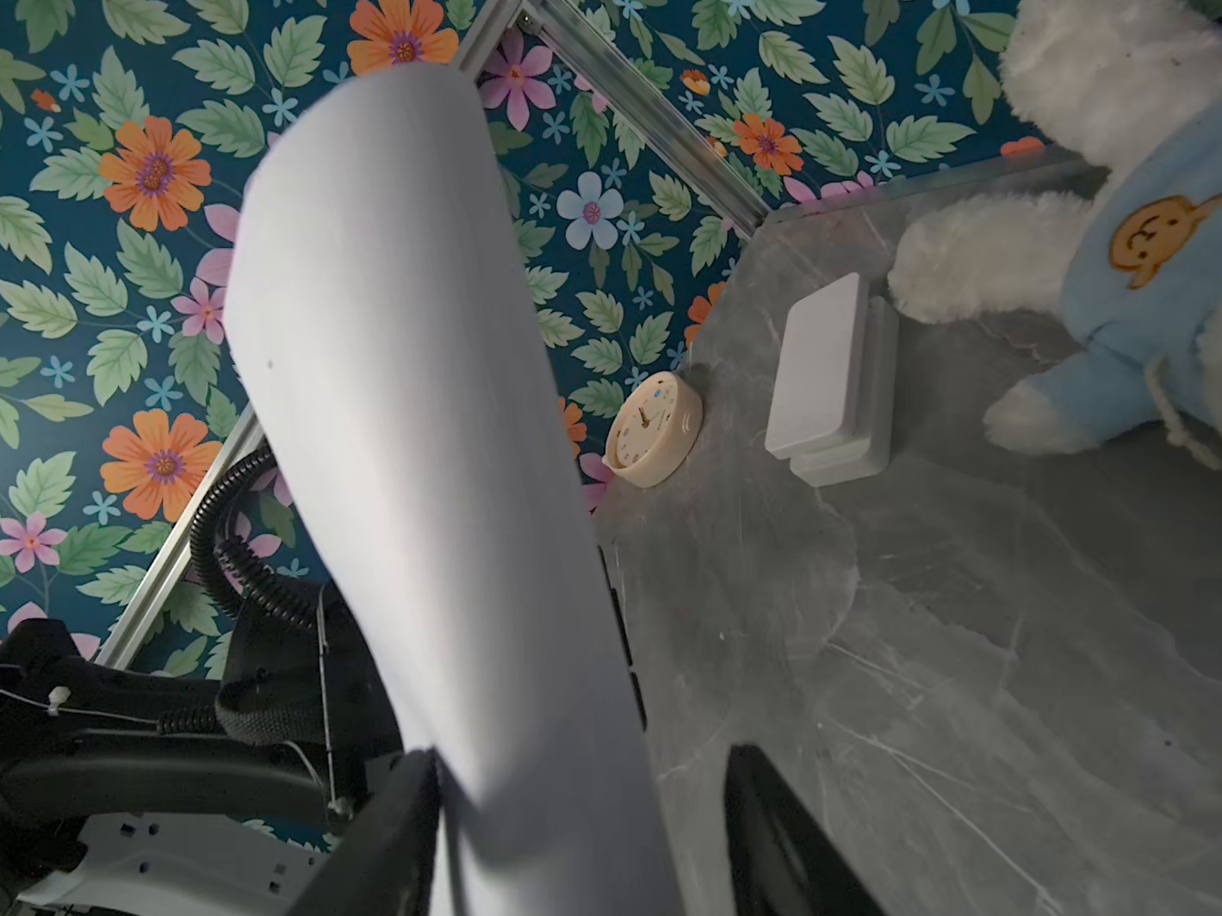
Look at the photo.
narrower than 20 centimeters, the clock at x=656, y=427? yes
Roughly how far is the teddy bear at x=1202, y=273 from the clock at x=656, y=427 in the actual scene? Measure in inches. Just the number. 17.2
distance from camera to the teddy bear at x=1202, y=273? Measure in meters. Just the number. 0.225
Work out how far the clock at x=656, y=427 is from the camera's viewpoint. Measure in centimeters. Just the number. 63.5
